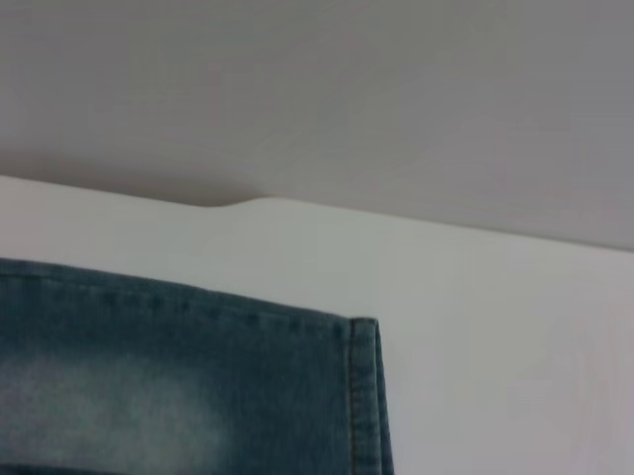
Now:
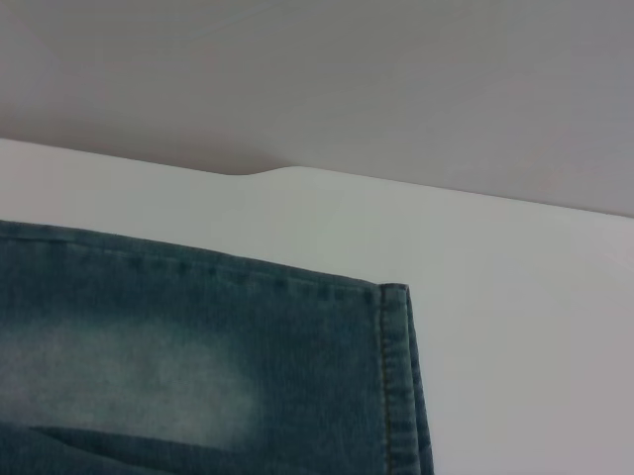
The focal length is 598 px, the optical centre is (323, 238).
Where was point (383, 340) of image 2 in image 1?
[351, 375]
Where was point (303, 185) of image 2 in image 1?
[277, 218]
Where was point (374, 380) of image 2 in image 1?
[342, 414]
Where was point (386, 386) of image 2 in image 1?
[353, 421]
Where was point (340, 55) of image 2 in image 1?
[310, 98]
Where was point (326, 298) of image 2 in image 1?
[297, 332]
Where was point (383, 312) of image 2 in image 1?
[352, 346]
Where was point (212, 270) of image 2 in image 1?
[185, 305]
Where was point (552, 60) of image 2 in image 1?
[511, 106]
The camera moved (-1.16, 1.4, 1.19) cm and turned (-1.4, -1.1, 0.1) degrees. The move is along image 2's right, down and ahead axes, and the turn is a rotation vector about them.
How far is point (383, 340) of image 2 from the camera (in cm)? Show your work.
In image 1: (351, 375)
Lens distortion: small
With the camera's turn undone = (351, 375) rotated by (1.4, 1.1, -0.1) degrees = (363, 360)
Parallax in x = 363 - 383 = -20 px
Pixels from centre = 363 - 323 = 40 px
Depth = (focal length * move right - pixels from centre * move ahead) / parallax = (598 * (-1.16) - 40 * 1.19) / (-20) = (-693.68 - 47.6) / (-20) = -741.28 / (-20) = 37.1 cm
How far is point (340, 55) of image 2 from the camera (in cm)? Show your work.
In image 1: (310, 98)
Lens distortion: small
With the camera's turn undone = (310, 98) rotated by (1.4, 1.1, -0.1) degrees = (321, 83)
Parallax in y = 83 - 55 = 28 px
Pixels from centre = 83 - 238 = -155 px
Depth = (focal length * move down - pixels from centre * move ahead) / parallax = (598 * 1.4 - (-155) * 1.19) / 28 = (837.2 - (-184.45)) / 28 = 1021.65 / 28 = 36.5 cm
